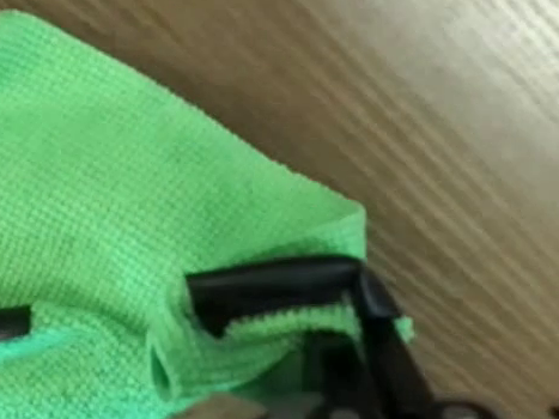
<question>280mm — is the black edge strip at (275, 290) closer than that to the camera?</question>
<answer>yes</answer>
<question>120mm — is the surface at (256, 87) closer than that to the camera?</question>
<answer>no</answer>
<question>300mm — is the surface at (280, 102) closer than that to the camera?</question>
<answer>yes</answer>
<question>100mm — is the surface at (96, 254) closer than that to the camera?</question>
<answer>no</answer>
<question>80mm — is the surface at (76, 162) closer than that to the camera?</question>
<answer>no</answer>
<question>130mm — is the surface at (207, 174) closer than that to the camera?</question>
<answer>no</answer>
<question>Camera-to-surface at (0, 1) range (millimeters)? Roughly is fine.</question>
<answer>Estimated at 200mm.</answer>
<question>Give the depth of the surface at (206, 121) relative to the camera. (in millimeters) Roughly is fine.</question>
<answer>196mm or so.</answer>
